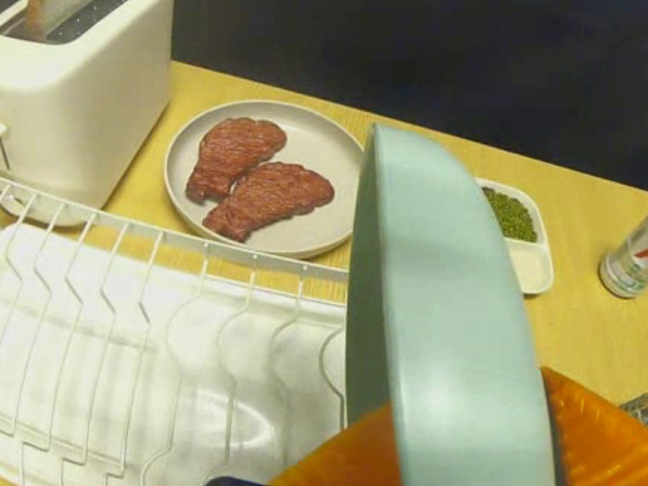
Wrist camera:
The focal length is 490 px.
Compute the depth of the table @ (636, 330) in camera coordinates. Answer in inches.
17.1in
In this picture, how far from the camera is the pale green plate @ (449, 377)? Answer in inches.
3.3in
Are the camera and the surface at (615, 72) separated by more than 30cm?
yes
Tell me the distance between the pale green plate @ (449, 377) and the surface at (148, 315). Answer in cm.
32.6cm
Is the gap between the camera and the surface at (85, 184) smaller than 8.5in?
no
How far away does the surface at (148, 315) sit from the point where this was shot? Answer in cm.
36.3cm
